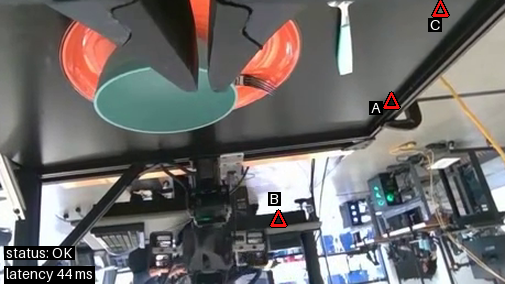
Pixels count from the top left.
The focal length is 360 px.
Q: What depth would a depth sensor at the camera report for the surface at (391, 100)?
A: 65.5 cm
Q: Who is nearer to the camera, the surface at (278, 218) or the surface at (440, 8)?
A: the surface at (440, 8)
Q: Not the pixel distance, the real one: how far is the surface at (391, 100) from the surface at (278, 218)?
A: 61.8 cm
